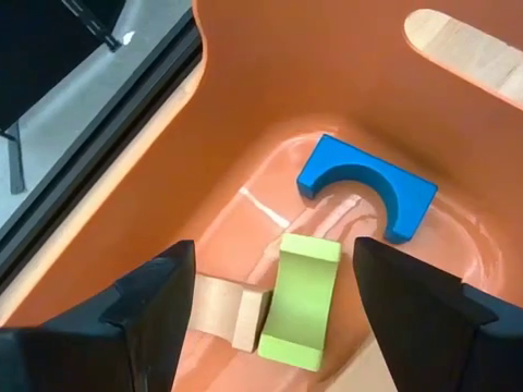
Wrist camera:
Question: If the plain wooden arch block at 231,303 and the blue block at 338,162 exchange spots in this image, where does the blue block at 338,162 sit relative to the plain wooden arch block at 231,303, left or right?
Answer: left

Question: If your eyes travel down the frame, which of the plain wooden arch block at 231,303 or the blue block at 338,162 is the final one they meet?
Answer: the plain wooden arch block

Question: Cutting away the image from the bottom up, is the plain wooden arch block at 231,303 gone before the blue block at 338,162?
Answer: yes

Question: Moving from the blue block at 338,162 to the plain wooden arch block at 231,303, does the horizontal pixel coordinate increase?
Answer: no

